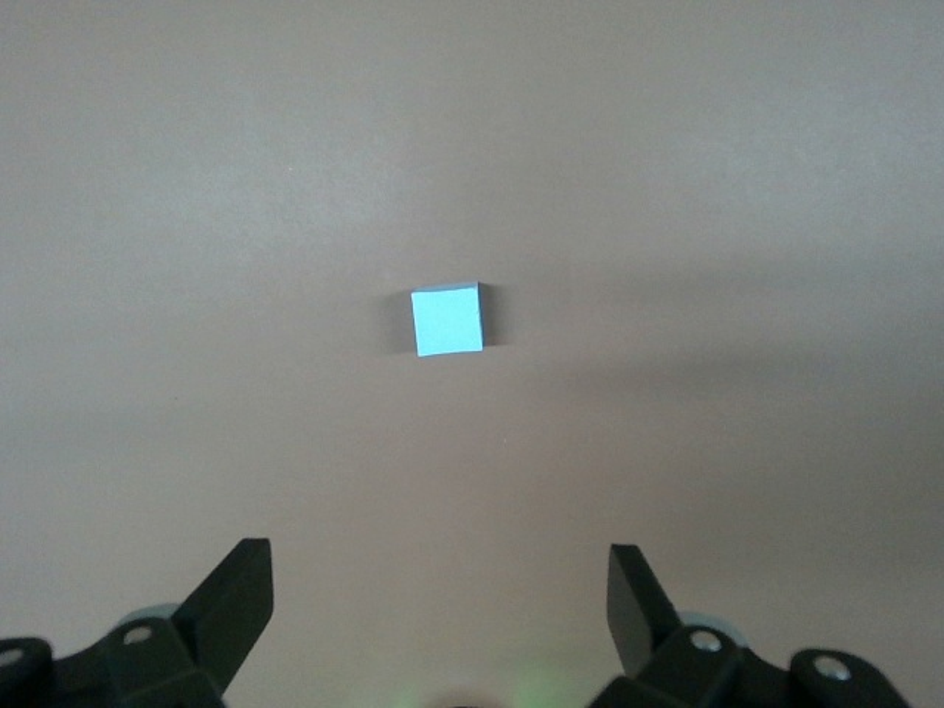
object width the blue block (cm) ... 6
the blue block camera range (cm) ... 52
